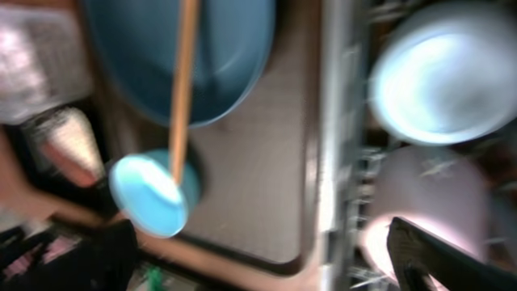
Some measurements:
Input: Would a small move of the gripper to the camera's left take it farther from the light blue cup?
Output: No
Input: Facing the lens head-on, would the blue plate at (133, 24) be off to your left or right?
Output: Right
